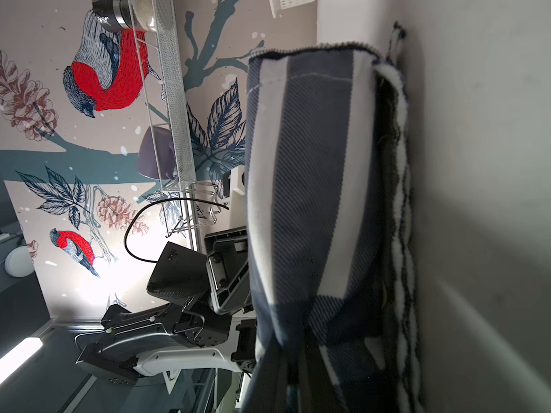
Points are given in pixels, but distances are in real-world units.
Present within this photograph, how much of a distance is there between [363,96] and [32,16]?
3.254ft

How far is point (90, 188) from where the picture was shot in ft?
2.525

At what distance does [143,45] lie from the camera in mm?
623

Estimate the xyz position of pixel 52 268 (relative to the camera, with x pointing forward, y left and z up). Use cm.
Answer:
(90.1, 82.0, -21.2)

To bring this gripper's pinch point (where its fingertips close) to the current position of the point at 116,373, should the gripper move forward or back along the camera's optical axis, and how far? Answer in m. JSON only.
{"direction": "forward", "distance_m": 0.311}

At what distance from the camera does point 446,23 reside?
0.161 ft

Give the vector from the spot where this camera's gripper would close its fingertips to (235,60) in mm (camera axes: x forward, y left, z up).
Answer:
(484, 103, 388)

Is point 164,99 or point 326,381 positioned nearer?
point 326,381

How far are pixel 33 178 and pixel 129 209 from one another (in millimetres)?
338

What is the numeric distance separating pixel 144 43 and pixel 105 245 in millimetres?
607

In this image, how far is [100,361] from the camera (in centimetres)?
39.5

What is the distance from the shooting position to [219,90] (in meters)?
0.607

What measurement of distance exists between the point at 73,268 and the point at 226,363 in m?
0.815

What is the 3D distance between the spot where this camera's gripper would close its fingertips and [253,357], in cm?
33.8

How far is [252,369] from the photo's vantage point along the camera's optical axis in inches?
15.38

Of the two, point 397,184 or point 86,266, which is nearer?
point 397,184

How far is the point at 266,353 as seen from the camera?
0.249 ft

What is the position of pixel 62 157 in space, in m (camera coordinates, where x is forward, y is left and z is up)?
(0.758, 0.662, 0.143)

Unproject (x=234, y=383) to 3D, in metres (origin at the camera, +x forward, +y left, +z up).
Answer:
(0.667, 0.115, -0.468)

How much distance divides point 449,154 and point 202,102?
66.4 cm

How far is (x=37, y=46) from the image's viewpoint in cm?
67.4

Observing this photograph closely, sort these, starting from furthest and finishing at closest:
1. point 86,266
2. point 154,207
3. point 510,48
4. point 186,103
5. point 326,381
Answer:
point 86,266
point 154,207
point 186,103
point 326,381
point 510,48

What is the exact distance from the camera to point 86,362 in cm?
38.5

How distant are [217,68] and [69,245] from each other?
0.778m

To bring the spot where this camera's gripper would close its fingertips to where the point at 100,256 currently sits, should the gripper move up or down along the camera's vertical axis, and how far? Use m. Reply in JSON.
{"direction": "down", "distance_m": 0.113}

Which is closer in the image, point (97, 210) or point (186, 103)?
point (186, 103)

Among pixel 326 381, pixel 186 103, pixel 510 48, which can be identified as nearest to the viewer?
pixel 510 48
